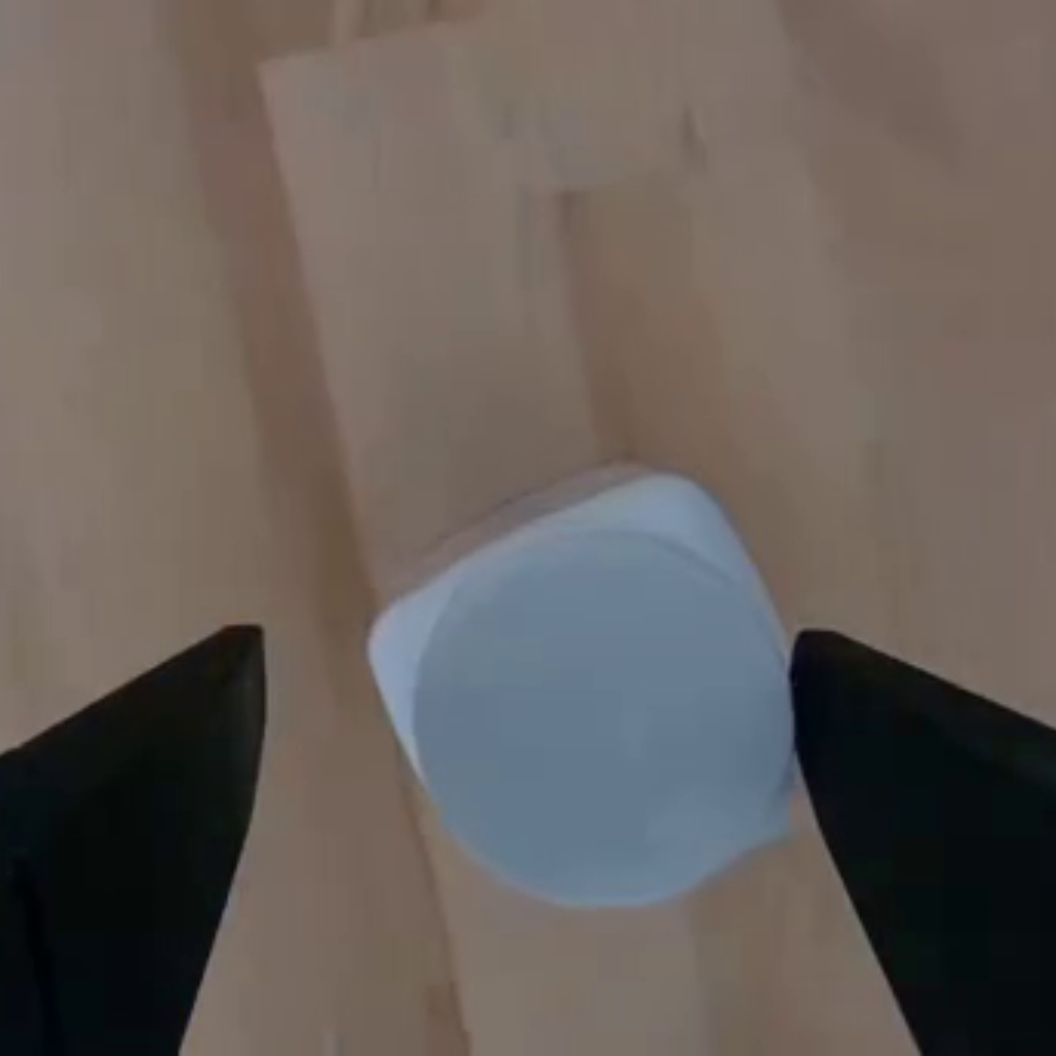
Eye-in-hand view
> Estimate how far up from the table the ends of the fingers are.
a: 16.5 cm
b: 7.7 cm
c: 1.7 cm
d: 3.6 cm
b
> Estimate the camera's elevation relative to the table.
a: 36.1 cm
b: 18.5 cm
b
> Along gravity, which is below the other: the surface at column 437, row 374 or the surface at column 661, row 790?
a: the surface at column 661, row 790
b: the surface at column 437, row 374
b
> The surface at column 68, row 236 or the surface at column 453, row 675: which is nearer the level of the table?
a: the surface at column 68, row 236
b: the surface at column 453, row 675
a
